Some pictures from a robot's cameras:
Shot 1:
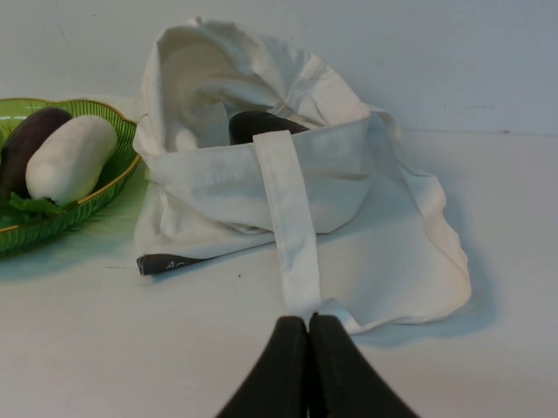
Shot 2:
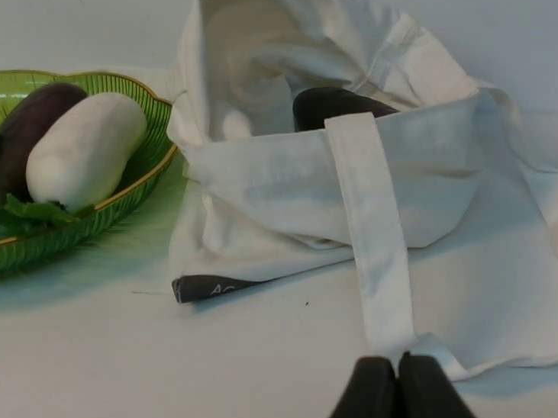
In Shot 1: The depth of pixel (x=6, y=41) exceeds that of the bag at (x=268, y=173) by 22.5 cm.
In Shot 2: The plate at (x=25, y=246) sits 36.9 cm from the camera.
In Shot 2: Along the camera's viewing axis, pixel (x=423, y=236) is 39.9 cm out.
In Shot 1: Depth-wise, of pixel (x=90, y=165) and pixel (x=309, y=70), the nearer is pixel (x=90, y=165).
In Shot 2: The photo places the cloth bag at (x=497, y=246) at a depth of 39.2 cm.
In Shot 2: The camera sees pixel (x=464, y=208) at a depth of 42.0 cm.
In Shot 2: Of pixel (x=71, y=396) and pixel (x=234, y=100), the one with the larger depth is pixel (x=234, y=100).
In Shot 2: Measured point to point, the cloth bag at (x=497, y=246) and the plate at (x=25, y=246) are 25.6 cm apart.
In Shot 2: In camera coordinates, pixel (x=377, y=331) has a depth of 32.0 cm.
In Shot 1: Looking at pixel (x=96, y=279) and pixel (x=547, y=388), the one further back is pixel (x=96, y=279).
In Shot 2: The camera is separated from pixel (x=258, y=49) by 49.3 cm.
